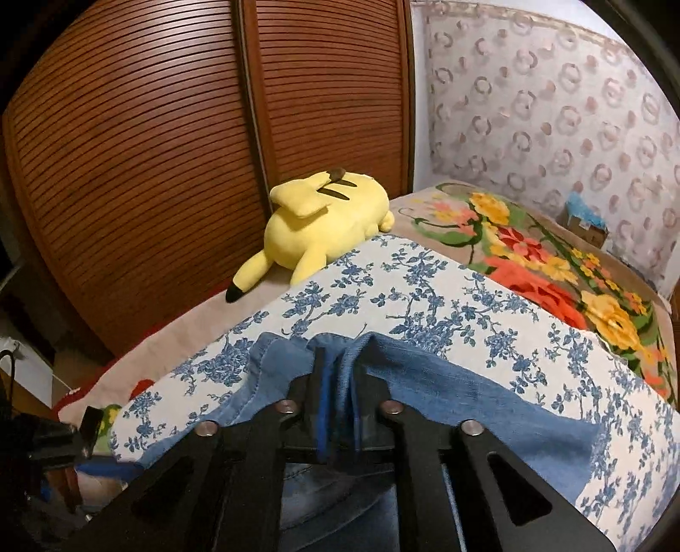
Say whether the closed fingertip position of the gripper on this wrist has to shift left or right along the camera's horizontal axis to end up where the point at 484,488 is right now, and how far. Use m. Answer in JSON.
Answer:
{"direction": "right", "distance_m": 0.036}

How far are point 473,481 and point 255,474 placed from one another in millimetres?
57

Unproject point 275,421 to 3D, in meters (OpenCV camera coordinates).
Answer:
(-0.019, 0.040, 0.076)

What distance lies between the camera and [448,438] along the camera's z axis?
7.1 cm

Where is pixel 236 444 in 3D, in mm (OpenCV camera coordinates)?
(-30, 47, 70)

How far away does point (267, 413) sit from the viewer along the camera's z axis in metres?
0.079

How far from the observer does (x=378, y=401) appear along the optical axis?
0.293 ft

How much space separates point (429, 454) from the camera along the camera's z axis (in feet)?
0.202

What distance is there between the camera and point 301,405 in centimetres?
8.7

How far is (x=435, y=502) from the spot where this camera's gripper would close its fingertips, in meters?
0.088

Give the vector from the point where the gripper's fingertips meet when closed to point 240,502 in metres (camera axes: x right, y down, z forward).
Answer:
(-0.023, 0.012, -0.084)

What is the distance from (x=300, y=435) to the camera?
7.5 centimetres

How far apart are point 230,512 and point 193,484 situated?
0.014 m

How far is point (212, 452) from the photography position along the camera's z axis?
61mm

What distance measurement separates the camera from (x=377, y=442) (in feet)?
0.237

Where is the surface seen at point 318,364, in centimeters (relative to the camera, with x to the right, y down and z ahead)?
(-0.7, 3.0, 10.9)

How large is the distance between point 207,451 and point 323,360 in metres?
0.061

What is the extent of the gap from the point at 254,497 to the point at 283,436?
0.025 m

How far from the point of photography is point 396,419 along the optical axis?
3.04 inches
